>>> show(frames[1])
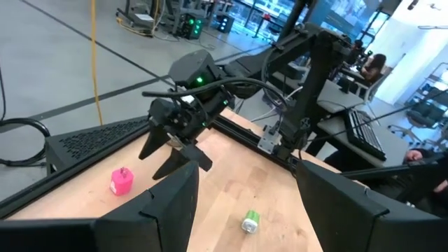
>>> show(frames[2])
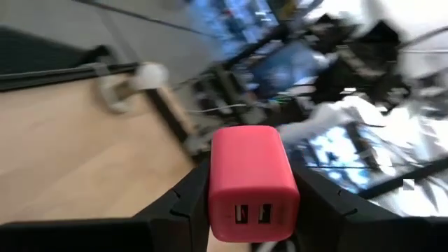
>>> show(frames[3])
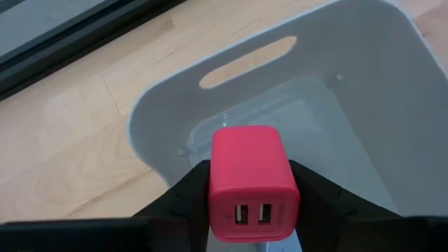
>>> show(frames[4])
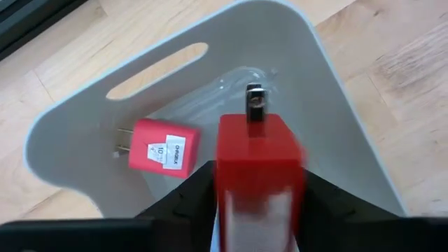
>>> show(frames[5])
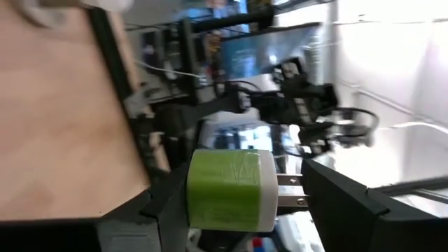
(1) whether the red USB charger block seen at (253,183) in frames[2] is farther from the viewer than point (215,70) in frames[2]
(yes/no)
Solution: no
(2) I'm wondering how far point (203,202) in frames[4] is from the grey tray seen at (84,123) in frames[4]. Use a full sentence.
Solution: The actual distance between the grey tray seen at (84,123) in frames[4] and point (203,202) in frames[4] is close to 0.07 metres.
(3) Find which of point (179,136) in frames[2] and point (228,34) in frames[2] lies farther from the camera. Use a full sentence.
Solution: Between point (228,34) in frames[2] and point (179,136) in frames[2], the one that lies farther from the camera is point (228,34) in frames[2].
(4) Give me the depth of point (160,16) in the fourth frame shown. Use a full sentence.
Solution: The distance from the camera to point (160,16) in the fourth frame shown is 0.17 metres.
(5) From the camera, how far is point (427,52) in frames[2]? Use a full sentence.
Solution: From where the picture was taken, point (427,52) in frames[2] is about 3.24 metres away.
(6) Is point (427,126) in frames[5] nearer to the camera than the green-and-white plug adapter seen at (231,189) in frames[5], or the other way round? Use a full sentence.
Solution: Of the green-and-white plug adapter seen at (231,189) in frames[5] and point (427,126) in frames[5], the one in front from the camera's view is the green-and-white plug adapter seen at (231,189) in frames[5].
